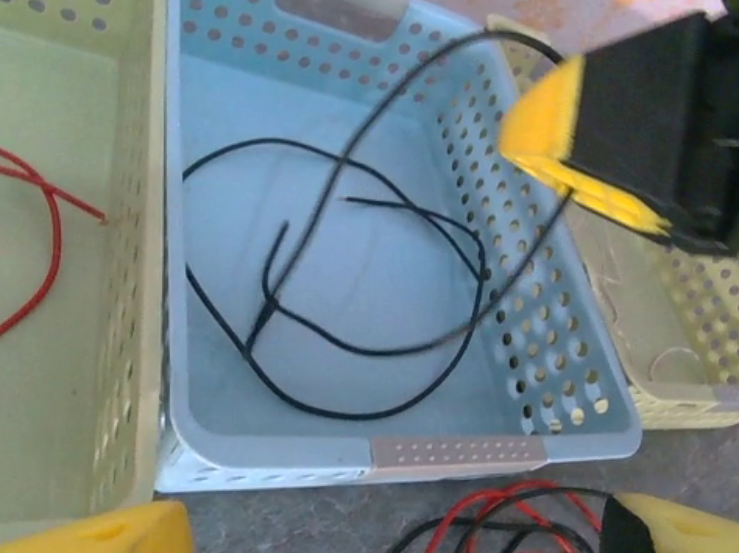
> For someone standing in front of the camera and facing it, is the yellow basket at pixel [31, 27] to their right or left? Format: JSON
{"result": "right"}
> If the camera rolled a full turn around its lens axis, which side of the image would the yellow basket at pixel [31, 27] be on, right or left? Format: JSON
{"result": "left"}
